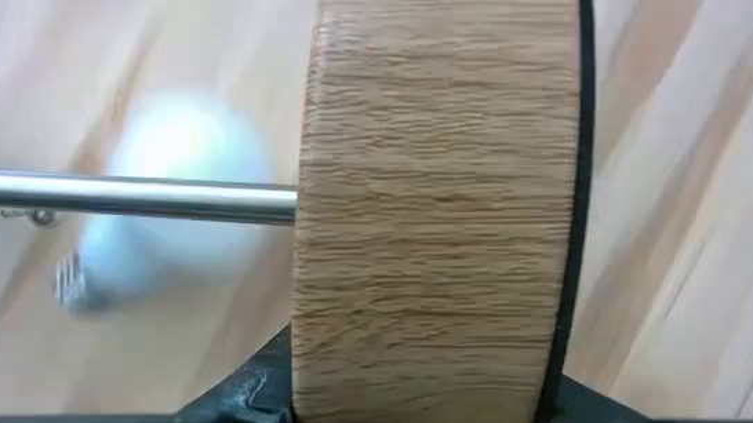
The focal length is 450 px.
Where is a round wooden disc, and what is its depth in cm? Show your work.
Location: (433, 248)
Edge pixels: (295, 240), (579, 254)
Size in the image = sqrt((579 - 295)**2 + (254 - 240)**2) = 284 px
True size ~ 3.7 cm
Distance from the camera = focal length * true size / size in the image = 450 * 3.7 / 284 = 5.9 cm
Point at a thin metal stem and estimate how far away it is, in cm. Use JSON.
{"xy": [123, 194], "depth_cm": 12.9}
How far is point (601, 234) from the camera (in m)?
0.225
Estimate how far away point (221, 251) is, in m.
0.207
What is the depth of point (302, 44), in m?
0.212
